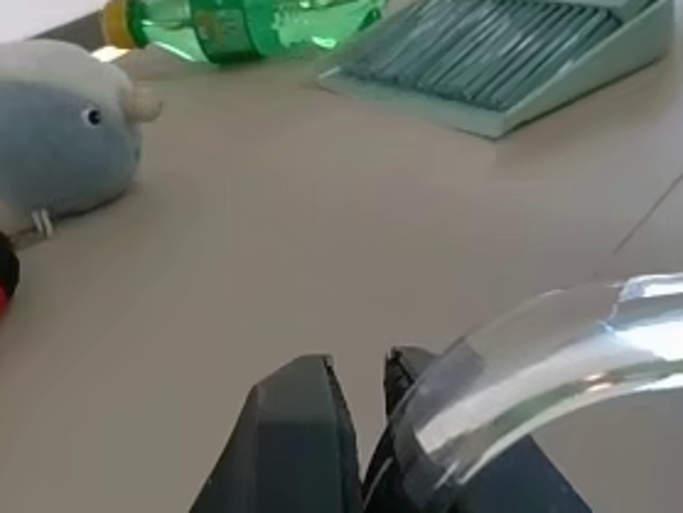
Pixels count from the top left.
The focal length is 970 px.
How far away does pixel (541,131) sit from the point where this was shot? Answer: Around 15.8 in.
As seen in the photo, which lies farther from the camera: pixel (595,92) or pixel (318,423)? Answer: Pixel (595,92).
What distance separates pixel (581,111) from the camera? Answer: Around 16.2 in.
